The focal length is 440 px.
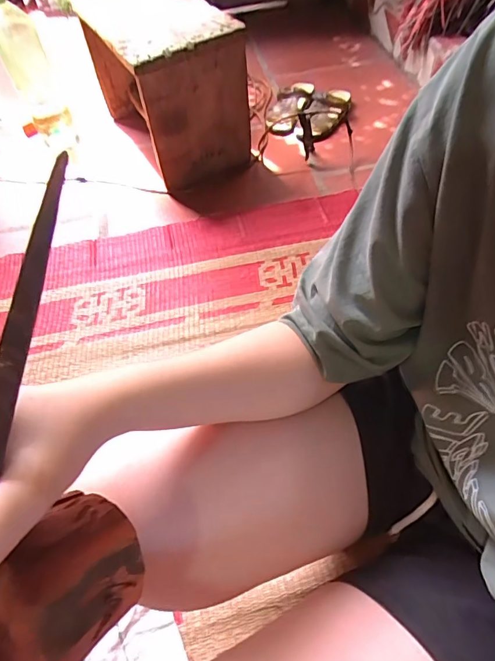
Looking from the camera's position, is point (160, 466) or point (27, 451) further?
point (160, 466)

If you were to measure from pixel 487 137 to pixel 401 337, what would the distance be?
0.475 feet

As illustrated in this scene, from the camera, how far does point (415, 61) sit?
136.5 centimetres

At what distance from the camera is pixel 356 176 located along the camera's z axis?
109.6 cm

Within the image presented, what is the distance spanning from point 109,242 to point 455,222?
0.84 m

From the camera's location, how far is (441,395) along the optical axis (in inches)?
14.68

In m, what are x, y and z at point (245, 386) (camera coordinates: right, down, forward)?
(-0.002, 0.039, 0.306)

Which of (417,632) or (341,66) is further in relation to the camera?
(341,66)

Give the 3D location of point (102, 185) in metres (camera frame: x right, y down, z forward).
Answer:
(-0.338, -0.337, 1.043)

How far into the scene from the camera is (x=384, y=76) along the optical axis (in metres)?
1.43

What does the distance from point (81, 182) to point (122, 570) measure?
1.00 meters

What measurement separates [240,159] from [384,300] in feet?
3.07

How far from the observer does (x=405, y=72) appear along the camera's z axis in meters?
1.41

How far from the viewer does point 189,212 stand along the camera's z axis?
1033mm

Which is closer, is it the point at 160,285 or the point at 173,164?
the point at 160,285

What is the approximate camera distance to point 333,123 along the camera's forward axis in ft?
4.04

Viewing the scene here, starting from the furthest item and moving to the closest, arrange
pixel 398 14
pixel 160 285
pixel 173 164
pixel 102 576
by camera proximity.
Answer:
1. pixel 398 14
2. pixel 173 164
3. pixel 160 285
4. pixel 102 576

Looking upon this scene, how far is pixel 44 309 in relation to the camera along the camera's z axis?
0.86m

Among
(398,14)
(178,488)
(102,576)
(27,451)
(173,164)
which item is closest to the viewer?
(27,451)

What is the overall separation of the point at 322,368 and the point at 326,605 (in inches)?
7.03

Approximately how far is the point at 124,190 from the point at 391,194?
0.89m

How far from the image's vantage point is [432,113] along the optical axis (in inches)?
9.47

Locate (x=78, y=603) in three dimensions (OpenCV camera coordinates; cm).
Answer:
(-7.9, 12.8, 20.6)
